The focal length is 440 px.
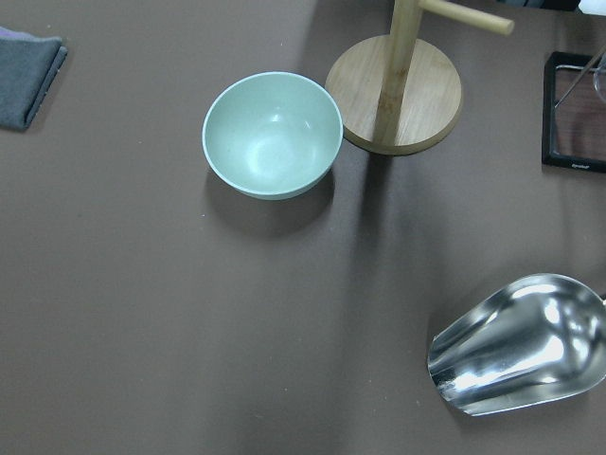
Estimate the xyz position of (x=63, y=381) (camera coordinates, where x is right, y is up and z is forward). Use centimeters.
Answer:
(-22.3, -14.4, 40.5)

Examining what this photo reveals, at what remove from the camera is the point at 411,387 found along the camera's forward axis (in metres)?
0.388

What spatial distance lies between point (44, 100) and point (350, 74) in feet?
1.176

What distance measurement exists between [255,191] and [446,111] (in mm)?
222

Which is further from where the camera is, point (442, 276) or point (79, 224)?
point (79, 224)

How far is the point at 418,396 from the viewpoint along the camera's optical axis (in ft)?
1.262

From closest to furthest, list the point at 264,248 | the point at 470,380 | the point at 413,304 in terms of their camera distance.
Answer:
the point at 470,380
the point at 413,304
the point at 264,248

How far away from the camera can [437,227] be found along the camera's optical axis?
43.5cm

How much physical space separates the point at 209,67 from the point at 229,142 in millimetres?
120

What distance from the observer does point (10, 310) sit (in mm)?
431

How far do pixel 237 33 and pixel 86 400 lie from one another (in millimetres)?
430

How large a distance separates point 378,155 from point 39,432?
417mm

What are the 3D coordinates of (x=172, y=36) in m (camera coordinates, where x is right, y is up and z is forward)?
(-0.160, 0.231, 0.534)

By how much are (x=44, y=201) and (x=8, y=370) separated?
0.565ft

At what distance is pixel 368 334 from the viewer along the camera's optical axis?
1.327 feet

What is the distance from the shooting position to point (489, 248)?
42.5cm

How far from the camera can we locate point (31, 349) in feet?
1.368

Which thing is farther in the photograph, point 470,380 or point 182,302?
point 182,302

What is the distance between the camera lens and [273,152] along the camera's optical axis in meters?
0.468

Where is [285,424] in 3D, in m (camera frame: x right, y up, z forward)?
(-0.016, -0.173, 0.383)

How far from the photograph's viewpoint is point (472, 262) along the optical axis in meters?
0.422

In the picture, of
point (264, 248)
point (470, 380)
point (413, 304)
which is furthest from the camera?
point (264, 248)

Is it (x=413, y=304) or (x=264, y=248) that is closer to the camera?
(x=413, y=304)
